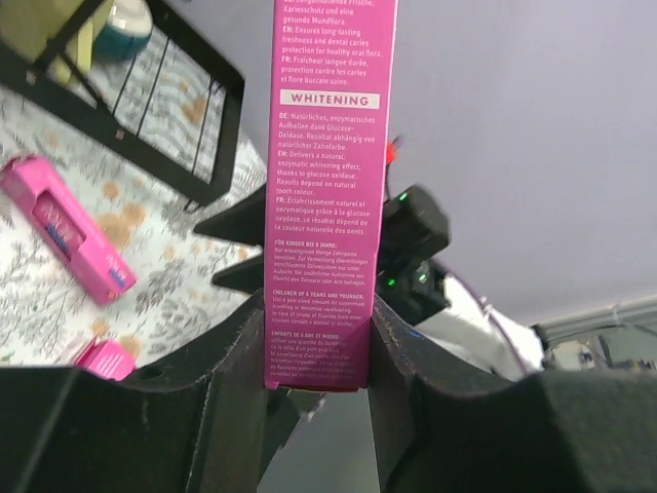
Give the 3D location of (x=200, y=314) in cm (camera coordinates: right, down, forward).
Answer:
(-16.1, 8.7, 54.2)

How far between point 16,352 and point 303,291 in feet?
1.226

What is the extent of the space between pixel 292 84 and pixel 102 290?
0.392m

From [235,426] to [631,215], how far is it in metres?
0.767

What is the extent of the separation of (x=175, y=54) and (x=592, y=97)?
654 millimetres

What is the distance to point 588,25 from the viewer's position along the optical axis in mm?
550

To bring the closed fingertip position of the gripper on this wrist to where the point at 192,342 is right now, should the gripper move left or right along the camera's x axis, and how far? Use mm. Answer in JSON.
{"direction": "left", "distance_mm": 28}

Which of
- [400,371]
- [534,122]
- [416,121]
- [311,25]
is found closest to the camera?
[400,371]

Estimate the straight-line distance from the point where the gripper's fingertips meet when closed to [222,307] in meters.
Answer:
0.451

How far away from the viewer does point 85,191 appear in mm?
470

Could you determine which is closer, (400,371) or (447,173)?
(400,371)

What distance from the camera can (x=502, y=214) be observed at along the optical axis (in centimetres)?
70.8

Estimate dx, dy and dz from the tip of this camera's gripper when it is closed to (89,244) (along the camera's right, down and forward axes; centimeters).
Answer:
(-23.7, -2.3, 26.3)

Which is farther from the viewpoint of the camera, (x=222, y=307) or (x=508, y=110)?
(x=508, y=110)

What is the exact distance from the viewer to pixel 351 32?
0.345 ft

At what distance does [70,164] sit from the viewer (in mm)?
466

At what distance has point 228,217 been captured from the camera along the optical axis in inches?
15.82

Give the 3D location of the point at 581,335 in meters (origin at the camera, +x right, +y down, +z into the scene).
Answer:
(0.495, 0.161, 0.755)

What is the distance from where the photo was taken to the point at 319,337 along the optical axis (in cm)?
11.8

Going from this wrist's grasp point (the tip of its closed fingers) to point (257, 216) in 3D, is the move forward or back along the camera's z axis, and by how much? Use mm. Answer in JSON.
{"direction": "forward", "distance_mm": 268}

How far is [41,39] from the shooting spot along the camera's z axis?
420mm

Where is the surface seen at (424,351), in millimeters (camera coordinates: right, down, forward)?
(23, 22, 87)

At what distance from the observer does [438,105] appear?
0.664m

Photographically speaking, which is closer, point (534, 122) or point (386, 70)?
point (386, 70)

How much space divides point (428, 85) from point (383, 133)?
0.619 meters

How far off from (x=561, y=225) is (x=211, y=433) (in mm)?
755

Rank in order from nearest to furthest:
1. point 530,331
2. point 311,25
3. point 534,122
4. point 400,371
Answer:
point 400,371
point 311,25
point 530,331
point 534,122
